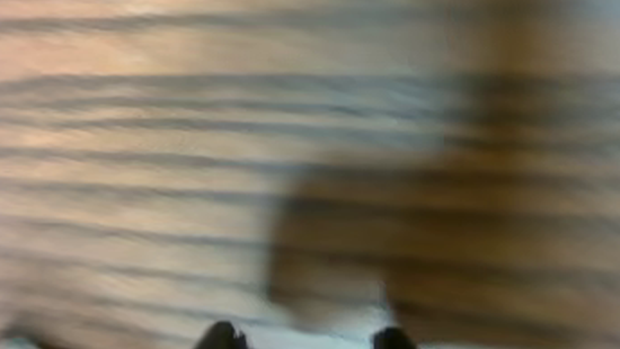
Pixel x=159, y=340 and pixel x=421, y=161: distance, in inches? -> 2.5 in
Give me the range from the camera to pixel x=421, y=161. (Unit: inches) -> 3.7 in
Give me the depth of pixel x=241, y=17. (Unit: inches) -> 3.7 in
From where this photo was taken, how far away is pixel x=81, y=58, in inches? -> 4.1 in
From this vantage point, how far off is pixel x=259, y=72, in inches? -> 3.8 in
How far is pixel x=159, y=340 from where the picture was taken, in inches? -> 4.6 in
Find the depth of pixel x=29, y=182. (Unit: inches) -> 4.6 in
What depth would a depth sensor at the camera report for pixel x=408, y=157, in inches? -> 3.7 in
